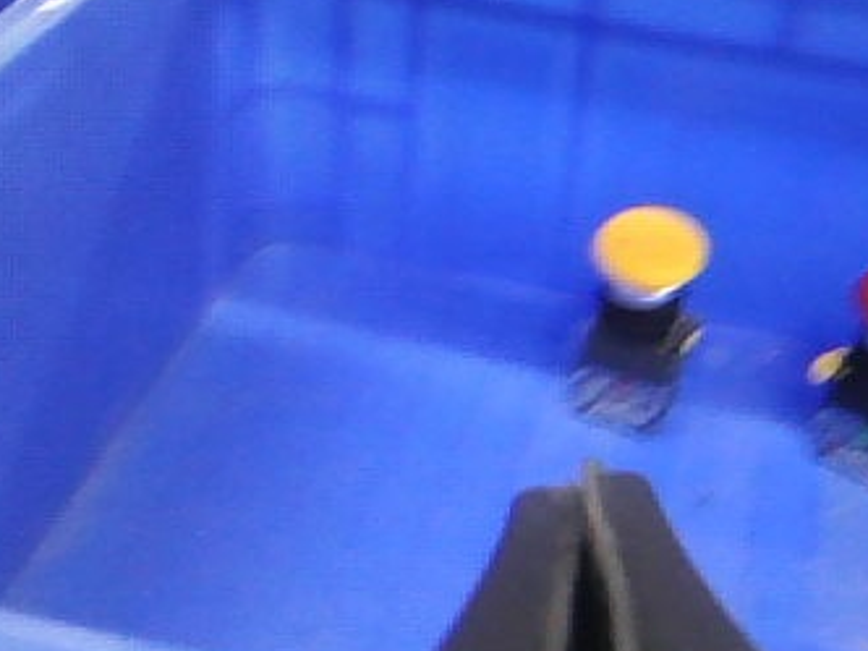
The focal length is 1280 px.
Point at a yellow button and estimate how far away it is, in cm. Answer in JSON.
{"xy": [652, 249], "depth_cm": 42.4}
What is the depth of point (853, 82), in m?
0.433
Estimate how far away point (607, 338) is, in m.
0.442
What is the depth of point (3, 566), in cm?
37.3
